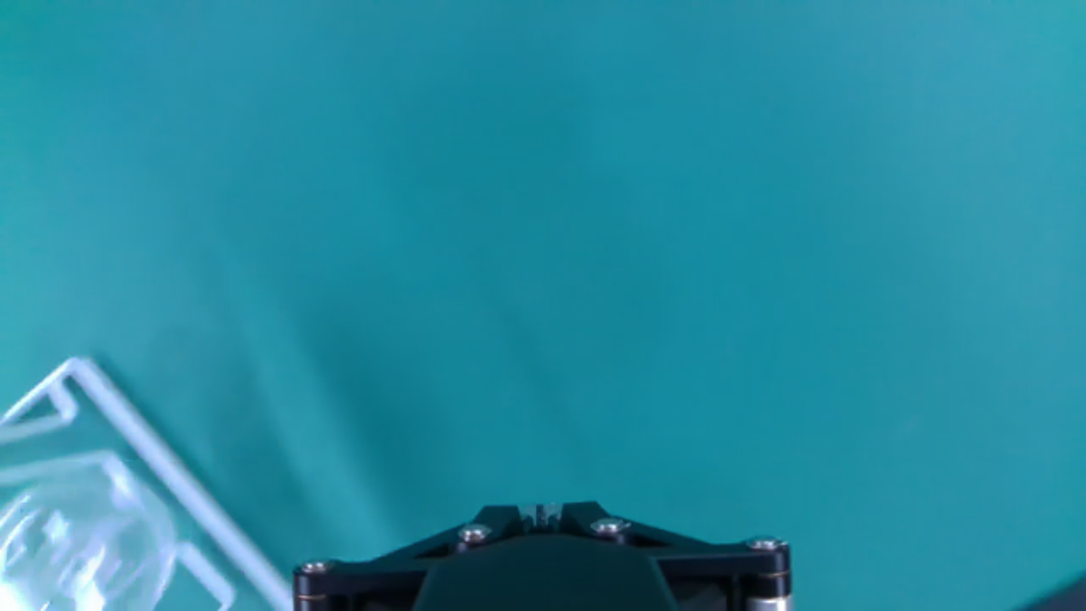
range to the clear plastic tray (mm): 488
